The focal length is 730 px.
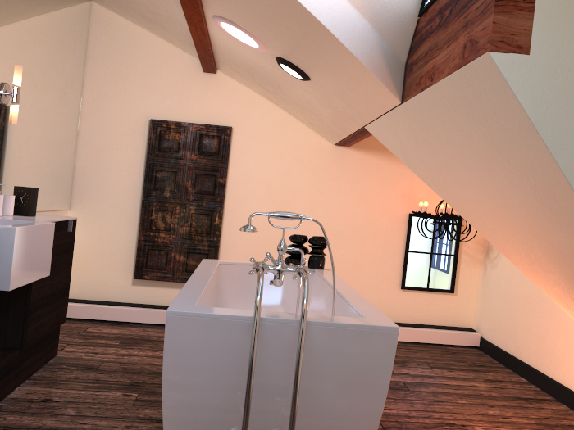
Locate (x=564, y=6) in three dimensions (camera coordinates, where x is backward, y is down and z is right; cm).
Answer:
(-216, -63, 84)

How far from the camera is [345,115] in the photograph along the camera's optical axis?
14.7ft

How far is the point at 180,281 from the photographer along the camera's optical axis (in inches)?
230

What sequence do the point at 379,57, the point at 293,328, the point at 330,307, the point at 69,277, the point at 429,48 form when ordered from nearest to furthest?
the point at 293,328
the point at 429,48
the point at 379,57
the point at 330,307
the point at 69,277

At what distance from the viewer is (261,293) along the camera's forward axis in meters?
2.45

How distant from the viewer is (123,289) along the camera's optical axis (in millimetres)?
5877

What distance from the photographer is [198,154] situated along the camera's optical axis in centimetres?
583

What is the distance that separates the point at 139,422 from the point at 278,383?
3.51ft

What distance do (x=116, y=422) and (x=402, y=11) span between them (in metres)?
2.23

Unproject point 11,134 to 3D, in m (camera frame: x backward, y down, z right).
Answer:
(-4.23, -0.46, -1.58)

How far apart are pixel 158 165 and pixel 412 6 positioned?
3.12m

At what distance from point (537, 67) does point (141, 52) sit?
426 cm

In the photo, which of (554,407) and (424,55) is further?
(554,407)

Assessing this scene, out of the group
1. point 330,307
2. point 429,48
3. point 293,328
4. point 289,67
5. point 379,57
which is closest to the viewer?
point 293,328

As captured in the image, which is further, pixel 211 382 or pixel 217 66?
pixel 217 66

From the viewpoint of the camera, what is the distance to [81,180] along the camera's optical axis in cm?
583

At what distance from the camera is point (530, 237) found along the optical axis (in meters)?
2.79

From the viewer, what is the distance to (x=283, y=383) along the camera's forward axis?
2545mm

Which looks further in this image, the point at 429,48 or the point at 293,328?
the point at 429,48

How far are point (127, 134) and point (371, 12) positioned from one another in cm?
317

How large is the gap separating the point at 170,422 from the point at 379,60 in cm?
177

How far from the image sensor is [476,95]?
2434 millimetres

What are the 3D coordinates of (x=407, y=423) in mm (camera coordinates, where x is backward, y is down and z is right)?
(-3639, 1049, 609)
